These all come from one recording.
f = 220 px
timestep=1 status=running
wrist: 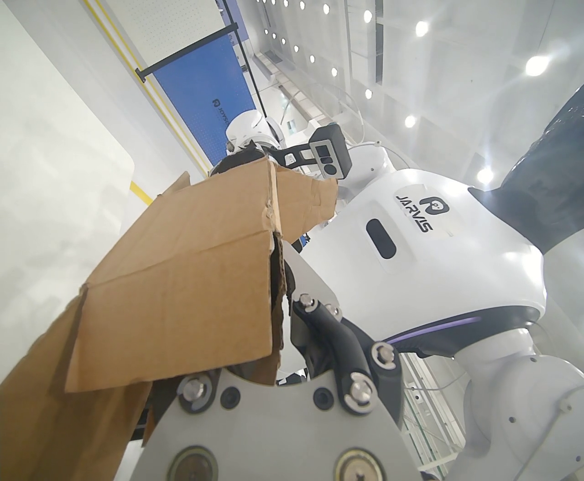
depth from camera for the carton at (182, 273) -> 0.079 metres
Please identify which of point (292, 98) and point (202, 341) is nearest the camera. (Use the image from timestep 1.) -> point (202, 341)
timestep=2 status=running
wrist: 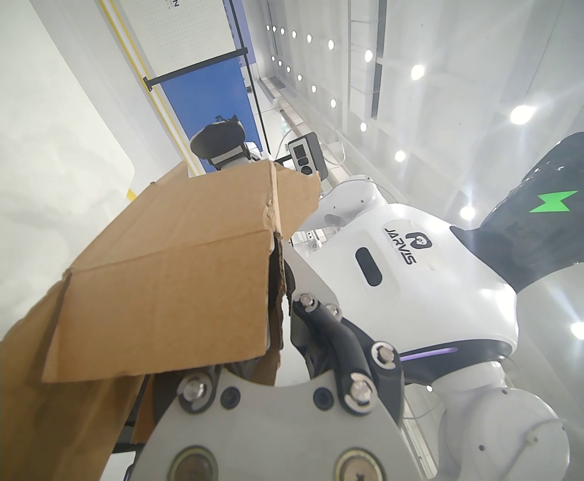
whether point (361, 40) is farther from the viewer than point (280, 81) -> no
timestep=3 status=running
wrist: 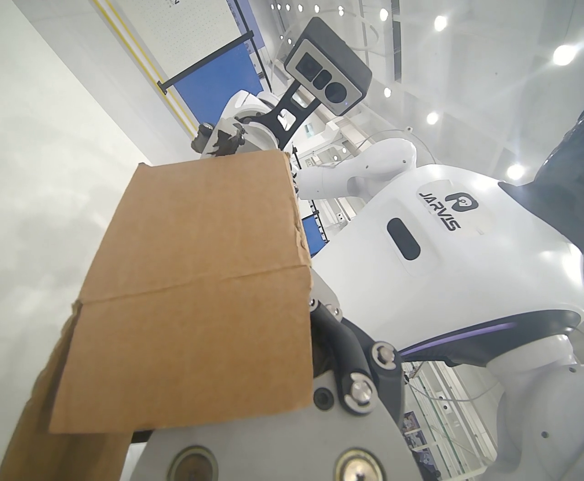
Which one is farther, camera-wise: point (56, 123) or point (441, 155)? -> point (441, 155)
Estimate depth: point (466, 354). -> 0.262 metres
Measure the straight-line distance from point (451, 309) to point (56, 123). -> 0.665 metres
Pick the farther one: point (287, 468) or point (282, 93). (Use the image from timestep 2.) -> point (282, 93)
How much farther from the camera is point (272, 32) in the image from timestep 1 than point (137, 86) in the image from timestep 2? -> 3.683 metres
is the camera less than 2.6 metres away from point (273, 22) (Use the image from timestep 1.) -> no
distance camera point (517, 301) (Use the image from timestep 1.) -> 0.227 metres
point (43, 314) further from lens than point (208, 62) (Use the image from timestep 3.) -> no
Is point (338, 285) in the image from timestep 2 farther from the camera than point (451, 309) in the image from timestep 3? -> yes
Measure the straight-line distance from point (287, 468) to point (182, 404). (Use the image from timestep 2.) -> 0.030 metres
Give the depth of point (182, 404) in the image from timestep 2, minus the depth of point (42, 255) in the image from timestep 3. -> -0.210 metres
